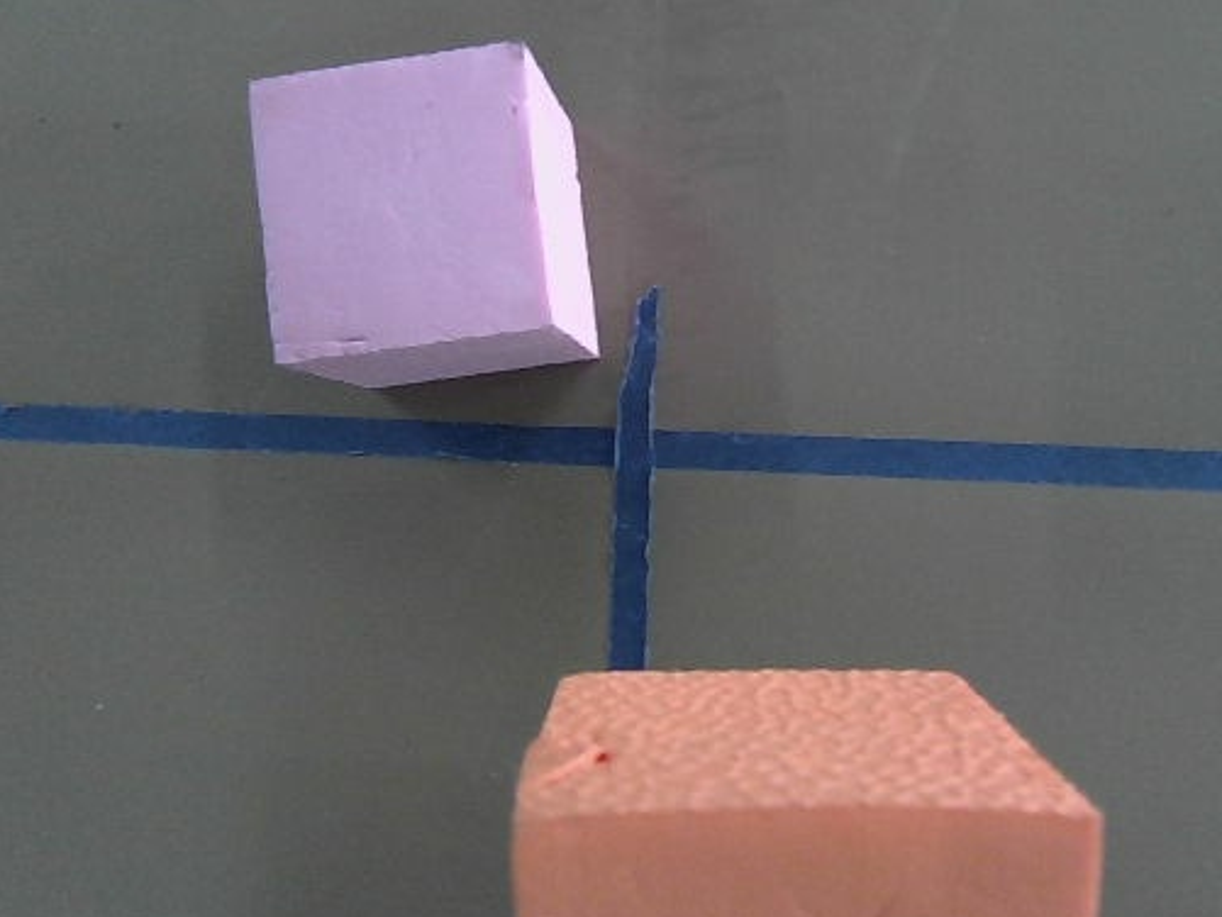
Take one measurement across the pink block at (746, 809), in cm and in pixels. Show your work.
Real size ≈ 5.8 cm
Endpoints: (515, 809), (1093, 809)
Apparent size = 1093 − 515 = 578 px
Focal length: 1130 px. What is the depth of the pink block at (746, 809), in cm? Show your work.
Distance from the camera = focal length × real size ÷ apparent size = 1130 × 5.8 ÷ 578 = 11.3 cm
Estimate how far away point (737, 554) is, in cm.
28.3
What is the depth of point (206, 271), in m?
0.299
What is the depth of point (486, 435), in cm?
28.9
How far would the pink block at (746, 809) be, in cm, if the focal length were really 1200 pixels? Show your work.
Distance from the camera = focal length × real size ÷ apparent size = 1200 × 5.8 ÷ 578 = 12.0 cm
